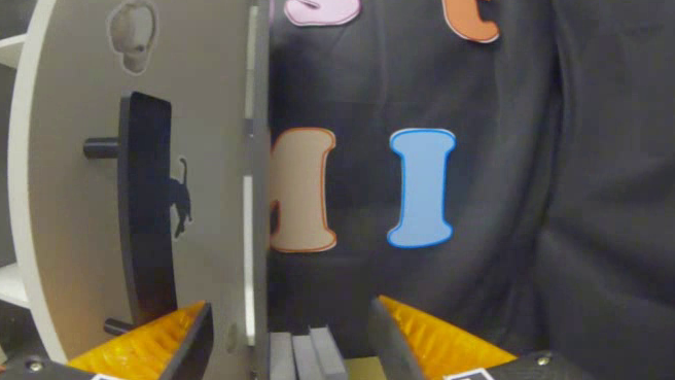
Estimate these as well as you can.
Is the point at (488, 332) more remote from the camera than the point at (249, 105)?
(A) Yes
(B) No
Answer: A
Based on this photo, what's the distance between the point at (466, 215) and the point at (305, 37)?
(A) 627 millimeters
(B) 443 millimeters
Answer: A
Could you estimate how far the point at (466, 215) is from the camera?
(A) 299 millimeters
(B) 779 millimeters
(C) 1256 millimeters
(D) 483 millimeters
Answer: B
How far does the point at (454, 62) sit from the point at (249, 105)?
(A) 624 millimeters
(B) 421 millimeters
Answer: A
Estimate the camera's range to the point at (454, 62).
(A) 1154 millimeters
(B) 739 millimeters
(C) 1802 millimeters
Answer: B
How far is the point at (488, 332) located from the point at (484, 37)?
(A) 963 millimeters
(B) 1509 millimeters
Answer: A
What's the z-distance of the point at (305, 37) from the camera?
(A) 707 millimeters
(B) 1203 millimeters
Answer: A
